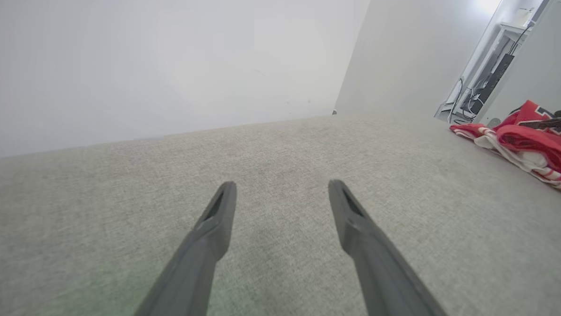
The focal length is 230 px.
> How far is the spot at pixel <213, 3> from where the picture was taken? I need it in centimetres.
The depth is 32.3 centimetres.
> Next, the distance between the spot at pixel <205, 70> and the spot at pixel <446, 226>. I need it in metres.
~0.369 metres
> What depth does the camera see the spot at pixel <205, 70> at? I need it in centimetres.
Maybe 36.9 centimetres.
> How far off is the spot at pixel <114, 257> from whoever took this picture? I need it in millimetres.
About 112 millimetres from the camera.
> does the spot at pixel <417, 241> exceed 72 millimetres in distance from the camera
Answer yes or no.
Yes
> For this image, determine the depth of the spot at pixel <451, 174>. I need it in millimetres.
Somewhere near 240 millimetres.
